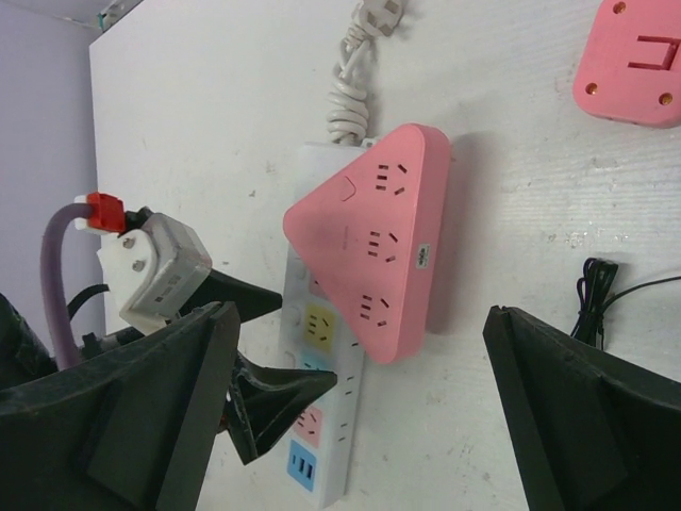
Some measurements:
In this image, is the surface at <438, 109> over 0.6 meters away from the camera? no
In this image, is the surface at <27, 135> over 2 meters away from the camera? no
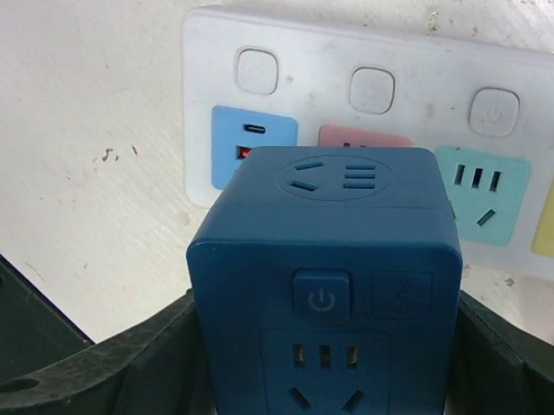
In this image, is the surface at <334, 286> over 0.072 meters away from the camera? yes
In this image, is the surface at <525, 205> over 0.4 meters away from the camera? no
